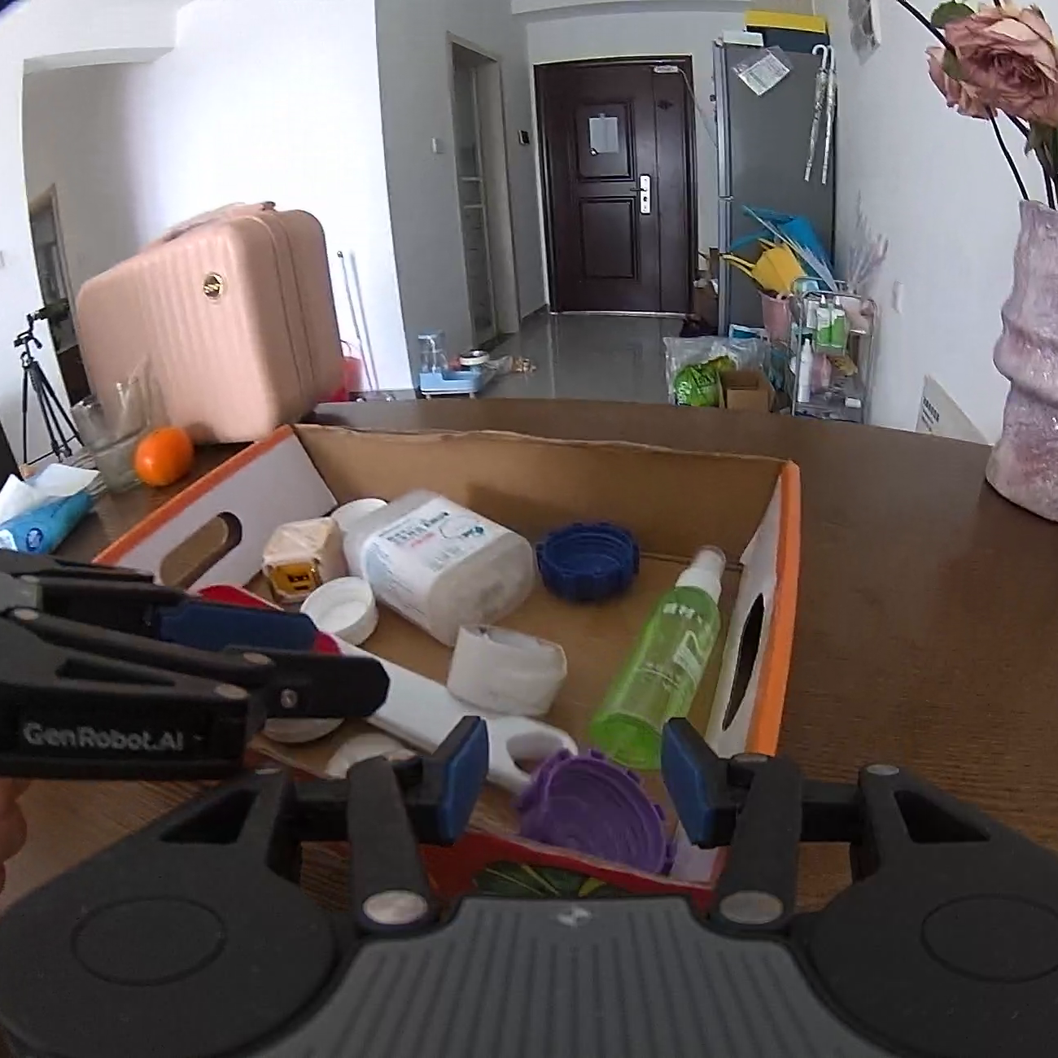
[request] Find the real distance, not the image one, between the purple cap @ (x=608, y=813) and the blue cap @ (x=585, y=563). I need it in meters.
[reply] Approximately 0.180 m.
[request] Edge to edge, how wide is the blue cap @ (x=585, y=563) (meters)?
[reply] Approximately 0.051 m.
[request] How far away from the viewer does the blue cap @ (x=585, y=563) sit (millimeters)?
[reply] Approximately 313 mm.
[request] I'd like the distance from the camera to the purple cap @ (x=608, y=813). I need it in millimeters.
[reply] Approximately 146 mm.
